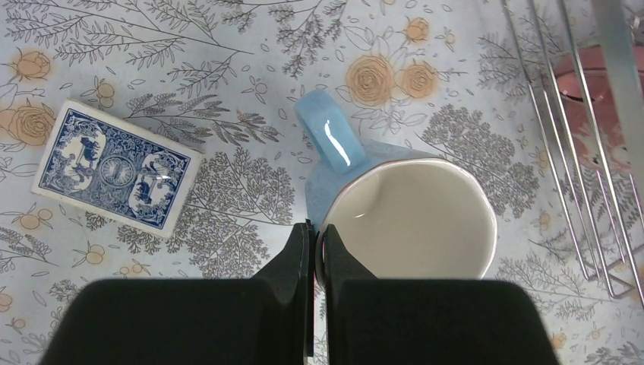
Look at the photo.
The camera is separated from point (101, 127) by 0.211 meters.
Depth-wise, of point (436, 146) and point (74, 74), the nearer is point (74, 74).
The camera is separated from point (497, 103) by 0.281 meters.
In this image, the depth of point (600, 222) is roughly 0.320 meters.
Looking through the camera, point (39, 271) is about 0.233 meters away.
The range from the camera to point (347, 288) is 0.035 meters.
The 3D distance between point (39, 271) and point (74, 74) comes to 0.142 meters.
